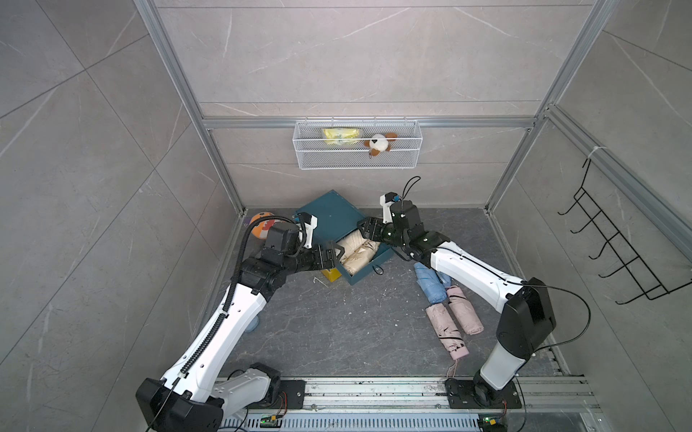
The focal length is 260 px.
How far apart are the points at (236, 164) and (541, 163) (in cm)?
117.8
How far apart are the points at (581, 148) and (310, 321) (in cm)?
97.4
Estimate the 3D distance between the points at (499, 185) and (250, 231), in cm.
107.5
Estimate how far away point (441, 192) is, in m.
1.22
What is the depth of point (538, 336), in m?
0.47
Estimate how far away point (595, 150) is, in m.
0.71
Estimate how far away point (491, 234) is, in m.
1.14
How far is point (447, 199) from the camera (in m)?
1.23
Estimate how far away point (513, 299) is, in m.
0.46
